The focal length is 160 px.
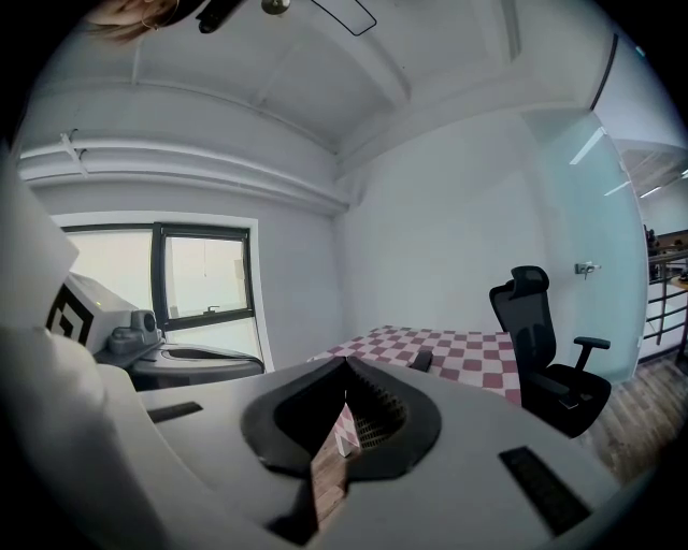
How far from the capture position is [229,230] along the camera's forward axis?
138.8 cm

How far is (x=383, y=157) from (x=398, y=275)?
1347 millimetres

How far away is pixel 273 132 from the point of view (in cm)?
147.1

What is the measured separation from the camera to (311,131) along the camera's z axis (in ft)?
6.12

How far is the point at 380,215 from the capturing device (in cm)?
167.0

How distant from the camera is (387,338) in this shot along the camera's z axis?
885 millimetres

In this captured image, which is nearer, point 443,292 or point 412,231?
point 443,292

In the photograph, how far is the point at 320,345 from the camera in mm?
1830

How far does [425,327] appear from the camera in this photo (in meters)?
1.44

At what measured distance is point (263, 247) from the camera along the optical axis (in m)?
1.44

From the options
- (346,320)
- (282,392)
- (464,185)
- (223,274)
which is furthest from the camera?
(346,320)

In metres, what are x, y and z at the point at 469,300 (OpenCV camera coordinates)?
(1.031, 0.198, 1.177)

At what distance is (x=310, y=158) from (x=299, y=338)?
2256 mm

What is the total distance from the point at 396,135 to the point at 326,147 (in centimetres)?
113.4

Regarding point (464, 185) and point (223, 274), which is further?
point (223, 274)

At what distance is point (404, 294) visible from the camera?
1.56m

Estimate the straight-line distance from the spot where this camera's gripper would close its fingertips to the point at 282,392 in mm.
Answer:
55

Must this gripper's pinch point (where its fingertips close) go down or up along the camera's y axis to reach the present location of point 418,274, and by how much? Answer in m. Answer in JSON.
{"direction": "up", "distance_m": 0.075}

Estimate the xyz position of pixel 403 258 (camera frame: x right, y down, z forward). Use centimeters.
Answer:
(55.9, -18.2, 154.8)

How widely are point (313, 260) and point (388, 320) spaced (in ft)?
3.56

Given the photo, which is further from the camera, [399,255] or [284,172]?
[399,255]

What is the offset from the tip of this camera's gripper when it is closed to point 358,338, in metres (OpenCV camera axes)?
(0.077, 0.322, 0.837)

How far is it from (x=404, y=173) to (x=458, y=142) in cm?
60.7

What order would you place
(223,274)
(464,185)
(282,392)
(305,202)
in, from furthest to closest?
(305,202), (223,274), (464,185), (282,392)

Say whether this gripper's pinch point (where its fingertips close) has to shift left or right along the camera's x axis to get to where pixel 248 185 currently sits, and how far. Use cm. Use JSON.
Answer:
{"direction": "left", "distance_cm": 84.8}

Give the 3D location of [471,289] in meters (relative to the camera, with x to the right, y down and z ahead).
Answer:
(1.039, 0.106, 1.164)

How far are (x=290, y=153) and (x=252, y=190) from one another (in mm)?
869
